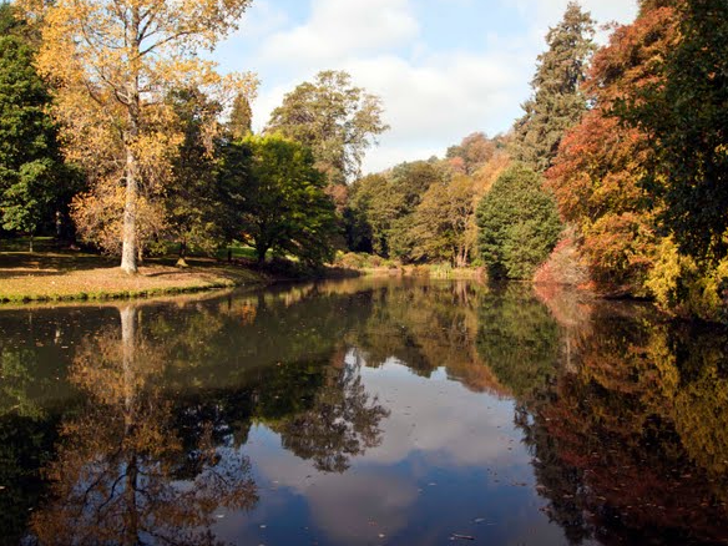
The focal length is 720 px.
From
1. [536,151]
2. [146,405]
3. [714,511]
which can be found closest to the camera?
[714,511]

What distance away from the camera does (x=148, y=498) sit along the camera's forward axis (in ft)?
30.9

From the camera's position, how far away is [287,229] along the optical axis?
2216 inches

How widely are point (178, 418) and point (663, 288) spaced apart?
1727 centimetres

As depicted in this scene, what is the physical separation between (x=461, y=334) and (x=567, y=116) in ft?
145

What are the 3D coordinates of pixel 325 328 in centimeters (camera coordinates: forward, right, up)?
(2747, -144, -208)

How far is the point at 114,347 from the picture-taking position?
20.8m

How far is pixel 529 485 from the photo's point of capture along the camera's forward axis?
10.5 meters

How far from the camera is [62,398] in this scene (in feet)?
47.6

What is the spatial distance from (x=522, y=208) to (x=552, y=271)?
26.7 ft

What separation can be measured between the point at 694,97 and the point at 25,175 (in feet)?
116

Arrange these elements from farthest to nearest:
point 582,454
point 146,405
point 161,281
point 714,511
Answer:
point 161,281, point 146,405, point 582,454, point 714,511

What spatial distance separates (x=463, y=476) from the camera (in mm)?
10995

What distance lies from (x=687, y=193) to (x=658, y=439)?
4079mm

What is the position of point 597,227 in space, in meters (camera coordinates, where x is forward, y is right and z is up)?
(26.96, 8.72, 1.72)

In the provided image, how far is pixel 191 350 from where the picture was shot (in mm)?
20767

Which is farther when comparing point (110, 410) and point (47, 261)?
point (47, 261)

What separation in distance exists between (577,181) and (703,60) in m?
17.0

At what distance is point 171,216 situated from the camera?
45234mm

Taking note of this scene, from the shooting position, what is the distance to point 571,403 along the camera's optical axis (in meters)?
15.2

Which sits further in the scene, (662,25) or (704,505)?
(662,25)

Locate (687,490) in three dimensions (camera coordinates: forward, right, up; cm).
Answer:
(977, 428, -287)

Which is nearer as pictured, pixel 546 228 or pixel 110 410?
pixel 110 410
